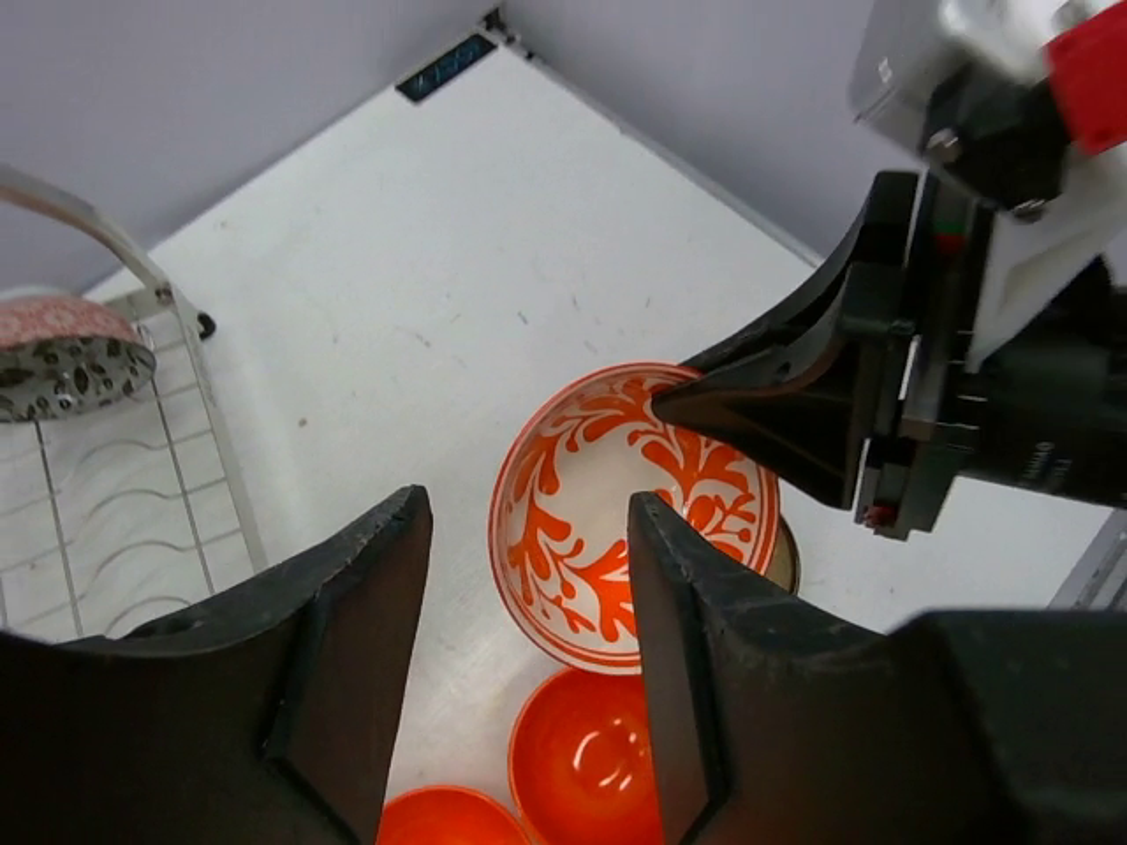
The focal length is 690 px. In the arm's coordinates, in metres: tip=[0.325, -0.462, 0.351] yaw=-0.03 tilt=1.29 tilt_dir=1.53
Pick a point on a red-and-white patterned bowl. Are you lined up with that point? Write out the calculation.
Red-and-white patterned bowl: pixel (596, 448)
Where the gripper would land if lowered straight down: (526, 595)
Gap right in the picture ≈ 0.027 m
Gap up in the picture ≈ 0.061 m
Picture right, in the arm's axes = (cos(yaw), sin(yaw)) = (cos(-0.03), sin(-0.03)) = (1.000, -0.030)
Picture up, in the arm's axes = (-sin(yaw), cos(yaw)) = (0.030, 1.000)
Move = gap right * picture right + gap up * picture up = 0.027 * (1.000, -0.030) + 0.061 * (0.030, 1.000) = (0.029, 0.060) m
Goal = tip + move = (0.325, -0.462) + (0.029, 0.060) = (0.354, -0.402) m
Length of the move = sqrt(0.029^2 + 0.060^2) = 0.067 m
Lined up (within 0.02 m)? 0.067 >= 0.02, so no
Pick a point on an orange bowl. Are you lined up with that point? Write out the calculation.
Orange bowl: pixel (581, 766)
Where the gripper would land if lowered straight down: (526, 595)
Gap right in the picture ≈ 0.035 m
Gap up in the picture ≈ -0.067 m
Picture right, in the arm's axes = (cos(yaw), sin(yaw)) = (cos(-0.03), sin(-0.03)) = (1.000, -0.030)
Picture up, in the arm's axes = (-sin(yaw), cos(yaw)) = (0.030, 1.000)
Move = gap right * picture right + gap up * picture up = 0.035 * (1.000, -0.030) + (-0.067) * (0.030, 1.000) = (0.033, -0.068) m
Goal = tip + move = (0.325, -0.462) + (0.033, -0.068) = (0.358, -0.530) m
Length of the move = sqrt(0.033^2 + (-0.068)^2) = 0.076 m
Lined up (within 0.02 m)? 0.076 >= 0.02, so no
